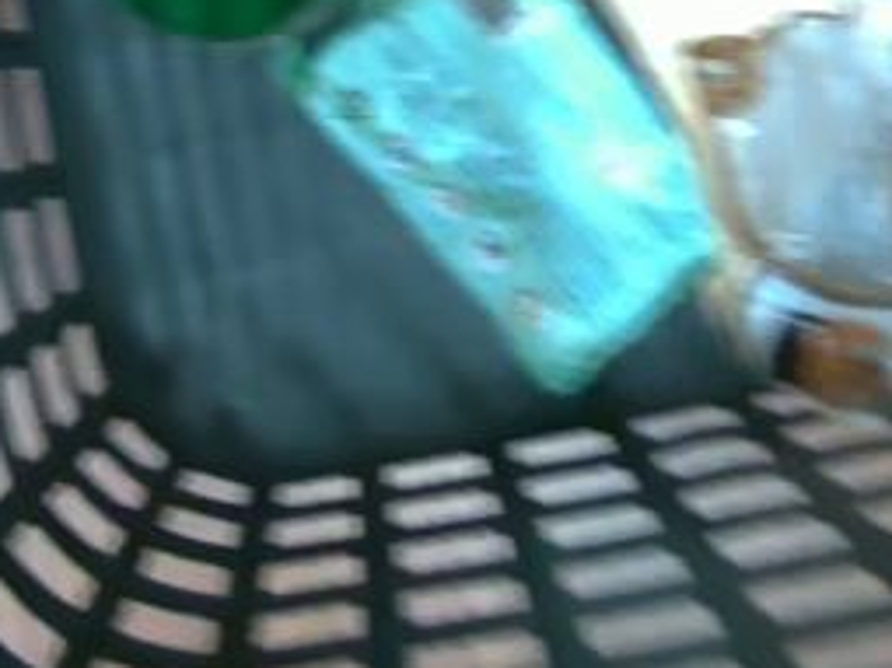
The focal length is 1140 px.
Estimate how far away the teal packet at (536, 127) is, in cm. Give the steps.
Physical size ≈ 7.3 cm
Endpoints: (417, 230), (617, 59)
Size in the image = √((617 − 417)² + (230 − 59)²) = 263 px
Depth = focal length × physical size / size in the image = 1140 × 7.3 / 263 = 31.6 cm
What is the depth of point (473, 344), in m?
0.340
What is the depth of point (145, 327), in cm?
33.3
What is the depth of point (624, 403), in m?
0.340
